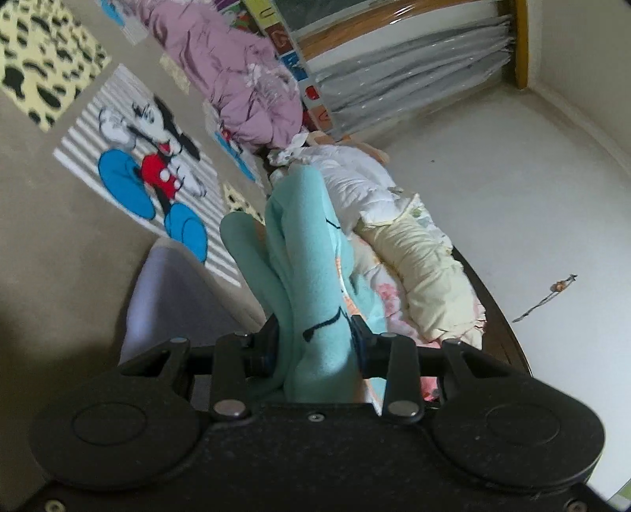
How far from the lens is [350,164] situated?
3.335ft

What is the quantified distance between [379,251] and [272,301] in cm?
65.6

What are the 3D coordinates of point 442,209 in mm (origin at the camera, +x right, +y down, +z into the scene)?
(646, -229, 1407)

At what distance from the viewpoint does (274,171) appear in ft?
3.612

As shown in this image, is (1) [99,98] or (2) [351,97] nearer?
(1) [99,98]

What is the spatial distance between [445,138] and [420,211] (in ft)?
3.216

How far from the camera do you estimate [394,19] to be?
1.114 metres

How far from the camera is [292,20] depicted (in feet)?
3.410

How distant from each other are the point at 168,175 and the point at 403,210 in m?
0.616

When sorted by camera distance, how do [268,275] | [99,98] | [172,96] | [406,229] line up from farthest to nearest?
[406,229], [172,96], [99,98], [268,275]

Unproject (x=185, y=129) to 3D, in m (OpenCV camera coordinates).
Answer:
(-0.268, -0.254, 0.518)

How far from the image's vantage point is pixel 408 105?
1485 mm

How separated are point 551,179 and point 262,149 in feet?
4.974

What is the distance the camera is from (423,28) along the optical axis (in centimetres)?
115.1

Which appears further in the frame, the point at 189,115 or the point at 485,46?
the point at 485,46

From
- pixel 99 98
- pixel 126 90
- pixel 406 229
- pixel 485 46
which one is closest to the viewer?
pixel 99 98

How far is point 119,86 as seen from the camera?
1.057 feet

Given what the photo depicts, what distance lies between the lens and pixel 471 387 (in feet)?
0.202

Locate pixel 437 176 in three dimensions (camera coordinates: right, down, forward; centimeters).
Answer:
(66.9, -43.2, 150.0)

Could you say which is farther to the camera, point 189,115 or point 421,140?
point 421,140

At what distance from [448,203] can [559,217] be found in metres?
0.633

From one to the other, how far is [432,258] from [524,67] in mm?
1924

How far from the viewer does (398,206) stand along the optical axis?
80.1cm
